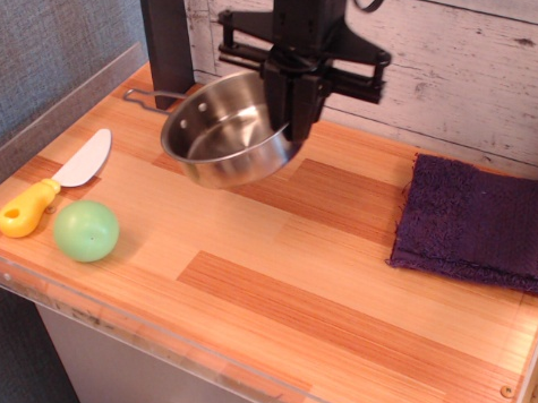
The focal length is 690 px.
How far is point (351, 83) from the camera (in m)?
0.391
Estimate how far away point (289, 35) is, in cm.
37.7
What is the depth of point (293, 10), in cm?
36.5
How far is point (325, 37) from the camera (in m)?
0.380
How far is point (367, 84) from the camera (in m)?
0.391
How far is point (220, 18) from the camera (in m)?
0.395
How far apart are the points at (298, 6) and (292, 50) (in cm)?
2.6
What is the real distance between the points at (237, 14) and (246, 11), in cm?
0.6
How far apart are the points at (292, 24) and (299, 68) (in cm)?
3.2
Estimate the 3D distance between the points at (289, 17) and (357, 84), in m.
0.054
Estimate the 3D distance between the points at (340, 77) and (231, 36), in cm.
6.9
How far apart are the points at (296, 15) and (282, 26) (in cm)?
1.2
